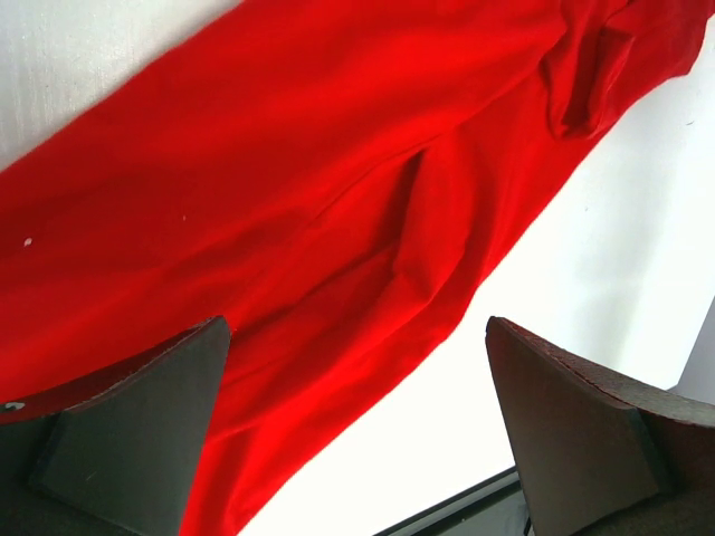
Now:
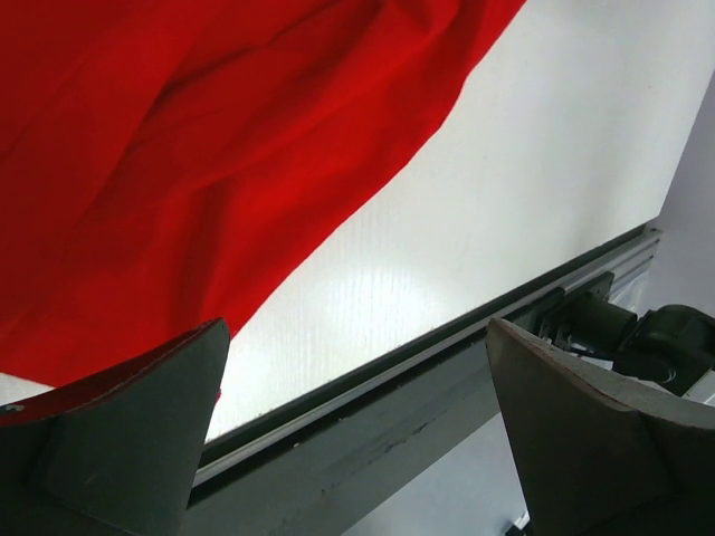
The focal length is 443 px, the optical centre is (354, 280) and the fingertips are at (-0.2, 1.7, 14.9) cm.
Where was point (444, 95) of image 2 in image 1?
[449, 317]
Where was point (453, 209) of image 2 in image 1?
[453, 404]
